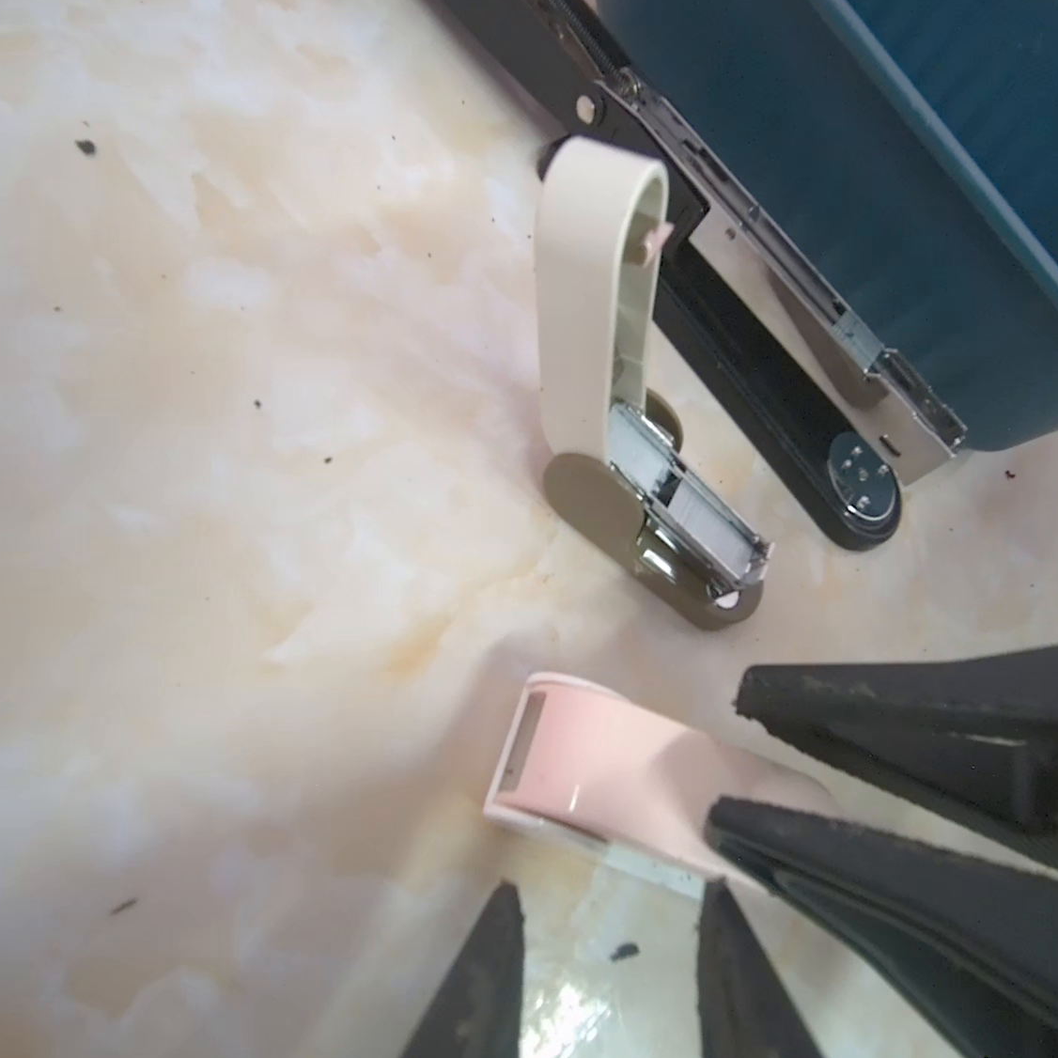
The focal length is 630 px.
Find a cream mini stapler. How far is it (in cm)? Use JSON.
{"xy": [622, 486], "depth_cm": 14.2}
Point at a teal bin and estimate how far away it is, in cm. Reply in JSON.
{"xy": [935, 133], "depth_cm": 16.3}
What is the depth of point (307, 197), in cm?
15.2
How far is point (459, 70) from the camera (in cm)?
18.5
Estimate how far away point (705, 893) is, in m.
0.091
